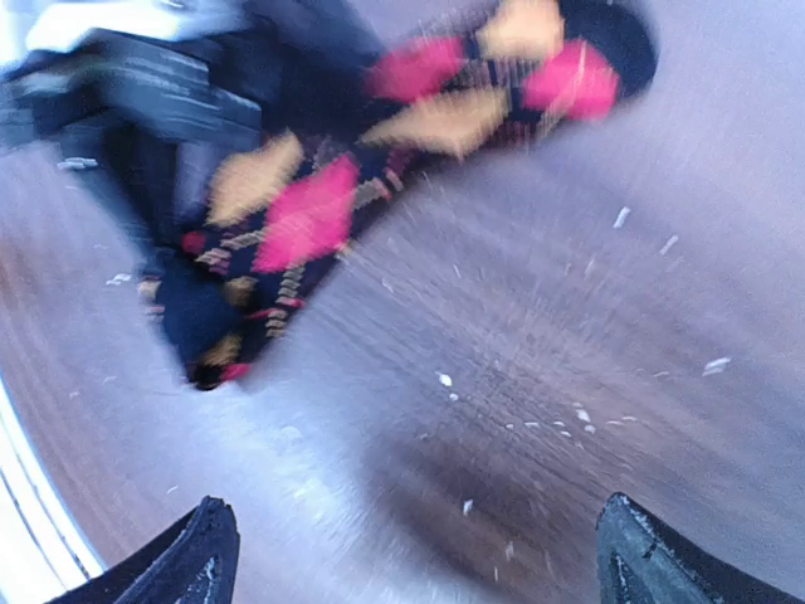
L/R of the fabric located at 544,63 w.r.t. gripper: Right
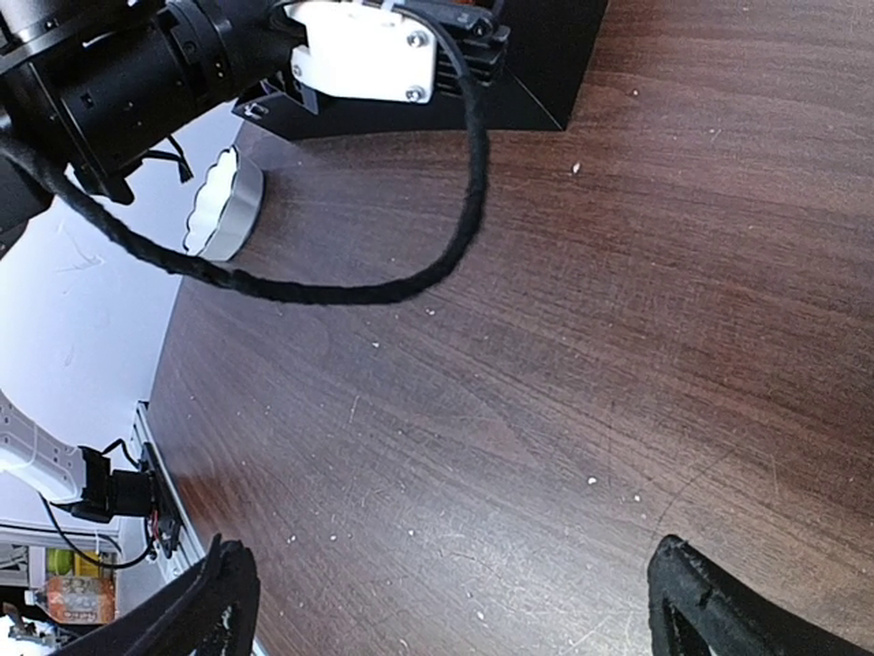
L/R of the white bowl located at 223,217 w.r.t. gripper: Left
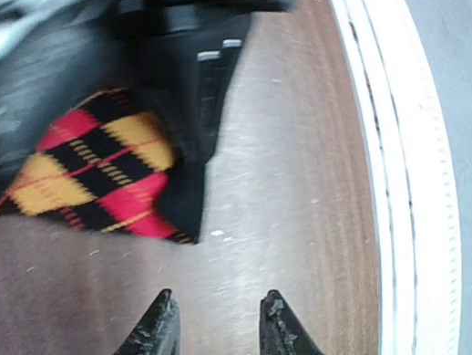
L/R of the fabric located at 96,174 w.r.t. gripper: Left
